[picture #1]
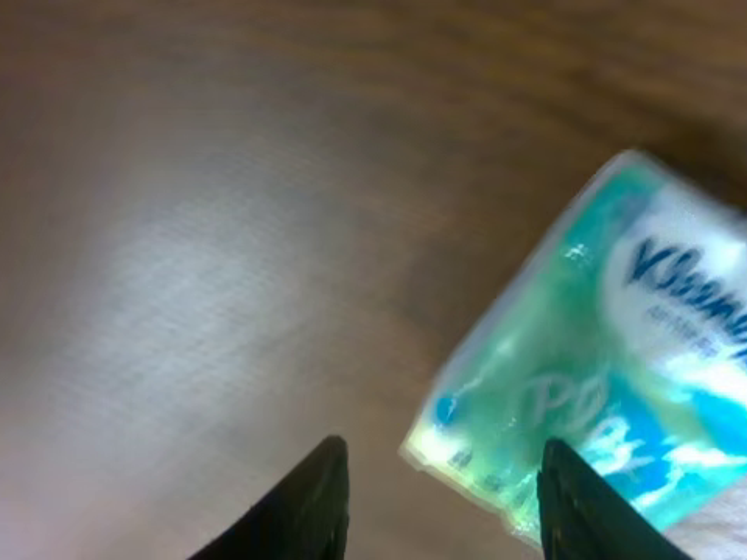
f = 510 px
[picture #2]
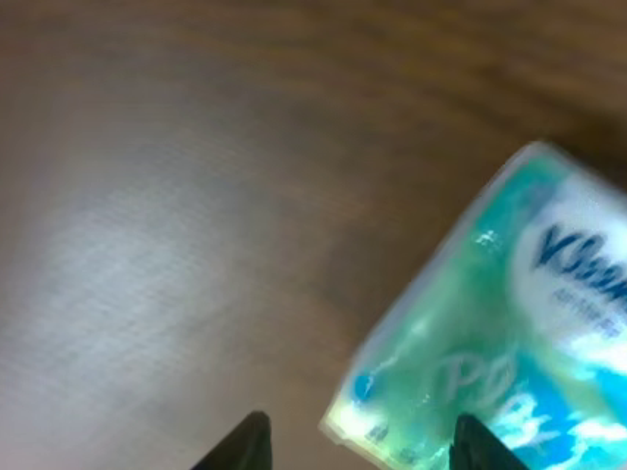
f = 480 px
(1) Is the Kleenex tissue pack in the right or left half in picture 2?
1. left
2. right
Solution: 2.
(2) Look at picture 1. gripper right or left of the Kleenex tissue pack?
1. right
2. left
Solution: 2.
